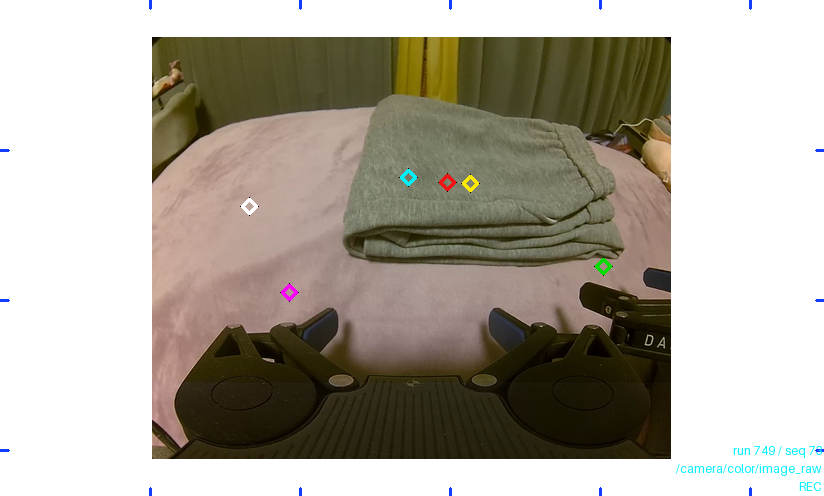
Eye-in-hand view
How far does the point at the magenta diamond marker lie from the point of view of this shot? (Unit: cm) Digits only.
19.0

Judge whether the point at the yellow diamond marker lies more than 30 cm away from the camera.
No

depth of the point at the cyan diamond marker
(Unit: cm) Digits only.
22.2

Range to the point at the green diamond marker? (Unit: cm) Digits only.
23.6

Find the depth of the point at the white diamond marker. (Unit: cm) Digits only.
24.8

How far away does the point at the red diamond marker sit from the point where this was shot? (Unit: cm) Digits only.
22.9

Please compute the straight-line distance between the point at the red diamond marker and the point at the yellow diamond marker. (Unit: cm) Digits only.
2.4

